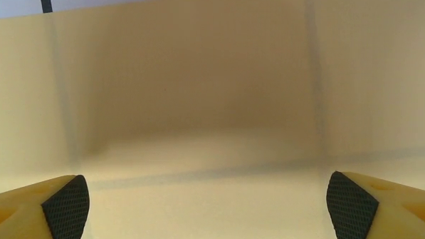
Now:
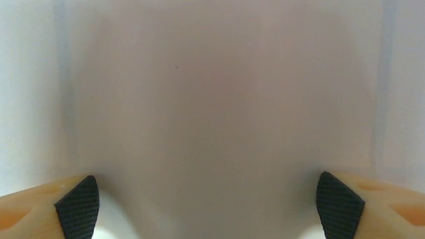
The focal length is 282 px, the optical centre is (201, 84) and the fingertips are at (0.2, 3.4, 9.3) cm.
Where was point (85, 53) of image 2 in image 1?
[80, 94]
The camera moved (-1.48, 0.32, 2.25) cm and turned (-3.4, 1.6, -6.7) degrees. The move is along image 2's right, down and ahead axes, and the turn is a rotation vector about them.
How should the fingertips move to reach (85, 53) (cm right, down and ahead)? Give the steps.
Match in image 1: (80, 94)
Lens distortion: small
Without the rotation = (80, 94) rotated by (3.4, -1.6, 6.7) degrees = (71, 62)
Parallax in x = 71 - 85 = -14 px
Pixels from centre = 71 - 201 = -130 px
Depth = (focal length × move right - pixels from centre × move ahead) / parallax = (282 × (-1.48) - (-130) × 2.25) / (-14) = (-417.36 - (-292.5)) / (-14) = -124.86 / (-14) = 8.9 cm
Right of the camera = (x - centre x) × depth / focal length = (85 - 201) × 8.9 / 282 = -3.7 cm
Down from the camera = (y - centre y) × depth / focal length = (53 - 84) × 8.9 / 282 = -1.0 cm
Offset = (right, down, depth) - fingertips = (-3.7, -1.0, 8.9) - (0.2, 3.4, 9.3) = (-3.9, -4.4, -0.4) cm
Between the fingers? no
